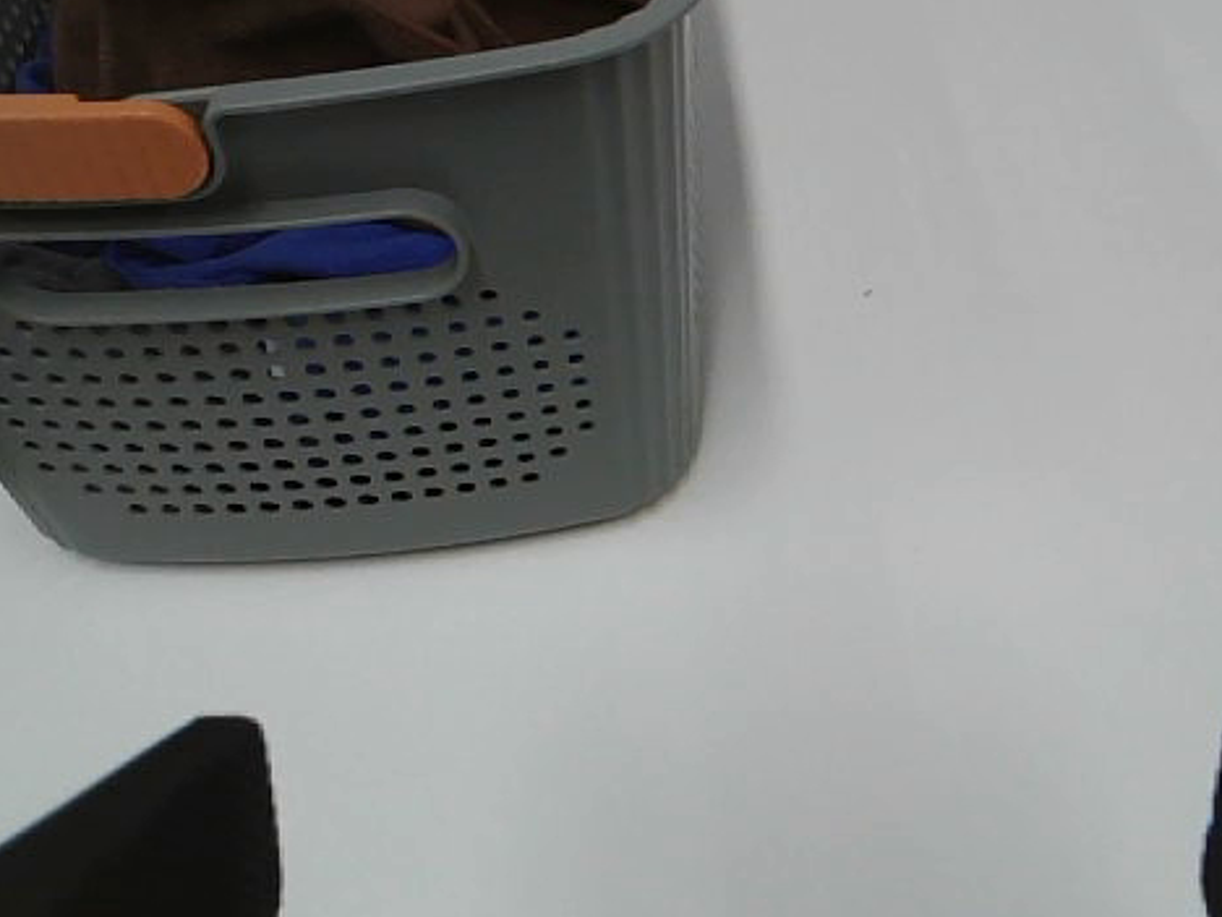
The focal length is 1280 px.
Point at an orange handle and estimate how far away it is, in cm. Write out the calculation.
Position in the image: (53, 150)
Opposite edges: (61, 95), (61, 202)
Size in the image = 202 − 95 = 107 px
Physical size ≈ 2.4 cm
Distance = focal length × physical size ÷ size in the image = 1280 × 2.4 ÷ 107 = 28.7 cm
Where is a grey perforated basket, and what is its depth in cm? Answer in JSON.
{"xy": [434, 390], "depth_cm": 37.4}
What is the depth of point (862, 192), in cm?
56.3
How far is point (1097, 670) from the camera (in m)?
0.406
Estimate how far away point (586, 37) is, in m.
0.298
